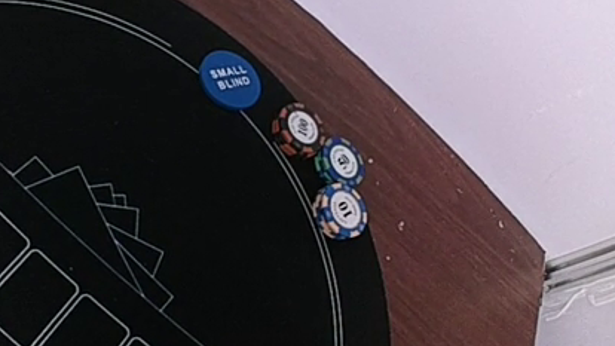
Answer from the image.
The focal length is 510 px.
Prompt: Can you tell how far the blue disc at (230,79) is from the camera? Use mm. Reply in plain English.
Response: The camera is separated from the blue disc at (230,79) by 356 mm.

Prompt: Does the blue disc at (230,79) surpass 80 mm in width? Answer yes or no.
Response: no

